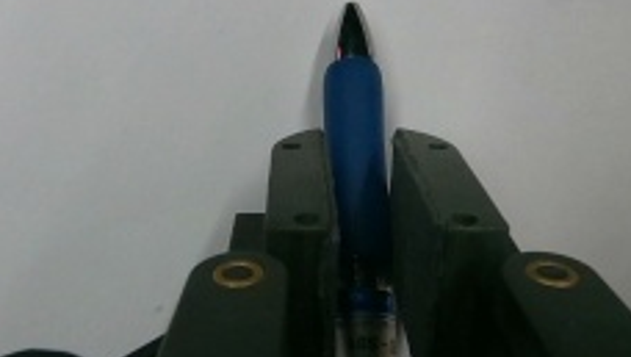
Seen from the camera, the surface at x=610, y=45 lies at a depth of 13.0 cm.
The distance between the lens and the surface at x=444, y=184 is 8.5 cm.
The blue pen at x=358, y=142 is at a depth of 10.0 cm.
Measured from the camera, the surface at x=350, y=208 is 9.7 cm away.
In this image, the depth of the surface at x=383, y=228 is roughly 9.7 cm.
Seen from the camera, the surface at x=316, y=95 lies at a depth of 12.3 cm.
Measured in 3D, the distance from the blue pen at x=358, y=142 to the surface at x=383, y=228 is 1.5 cm.
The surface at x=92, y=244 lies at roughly 10.7 cm from the camera.
